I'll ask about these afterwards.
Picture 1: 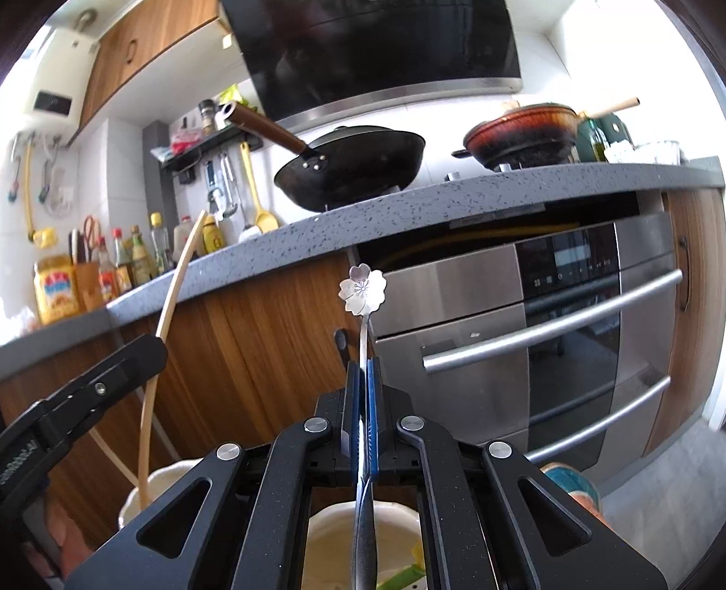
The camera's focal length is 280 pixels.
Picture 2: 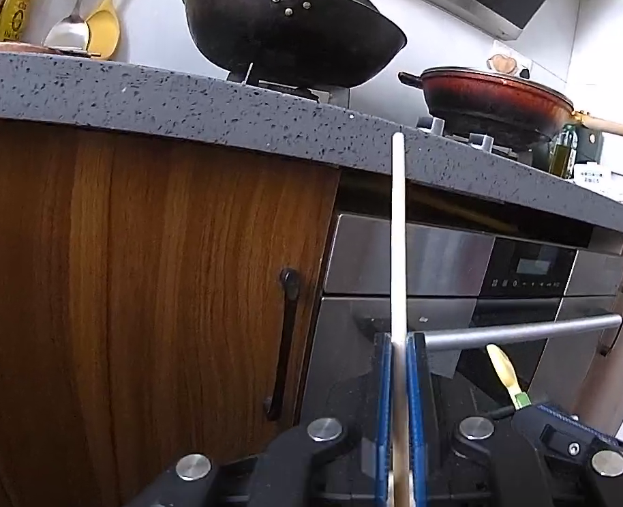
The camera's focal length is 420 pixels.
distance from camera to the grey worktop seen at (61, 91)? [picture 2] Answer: 223 millimetres
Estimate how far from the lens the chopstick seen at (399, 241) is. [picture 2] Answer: 147 millimetres
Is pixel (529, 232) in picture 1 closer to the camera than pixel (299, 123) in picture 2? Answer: no
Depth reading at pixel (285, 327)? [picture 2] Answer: 352 millimetres
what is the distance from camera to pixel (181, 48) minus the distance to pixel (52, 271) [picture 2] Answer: 469 millimetres
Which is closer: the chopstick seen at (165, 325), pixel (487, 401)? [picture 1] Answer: the chopstick seen at (165, 325)
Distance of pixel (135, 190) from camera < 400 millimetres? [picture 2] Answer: yes
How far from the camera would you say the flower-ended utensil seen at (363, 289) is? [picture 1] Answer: 153 millimetres
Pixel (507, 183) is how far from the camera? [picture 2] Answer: 386 millimetres
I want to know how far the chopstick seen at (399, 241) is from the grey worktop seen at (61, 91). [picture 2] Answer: 234 millimetres
